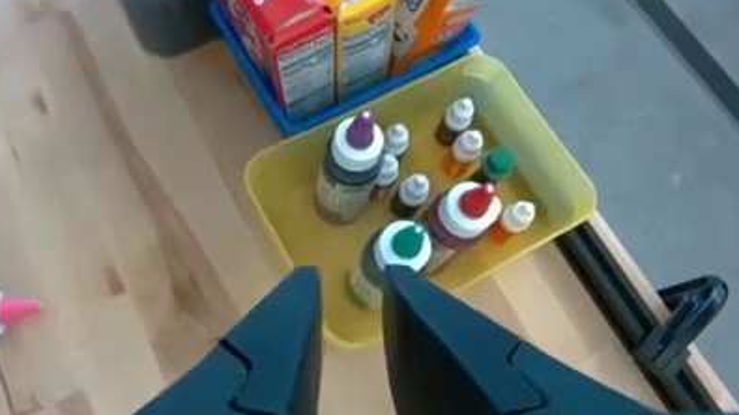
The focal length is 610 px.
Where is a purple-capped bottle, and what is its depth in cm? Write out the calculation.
Location: (348, 172)
Edge pixels: (325, 159), (377, 174)
Span in pixels = sqrt((377 - 325)^2 + (174 - 159)^2) = 54 px
True span: about 3.0 cm
Distance = focal length * true span / span in pixels = 610 * 3.0 / 54 = 33.9 cm
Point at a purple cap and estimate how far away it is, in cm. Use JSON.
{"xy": [360, 133], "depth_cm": 32.2}
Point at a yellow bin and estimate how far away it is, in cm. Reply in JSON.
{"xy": [547, 180], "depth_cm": 39.7}
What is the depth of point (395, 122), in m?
0.41
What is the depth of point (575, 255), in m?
0.41
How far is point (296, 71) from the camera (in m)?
0.36
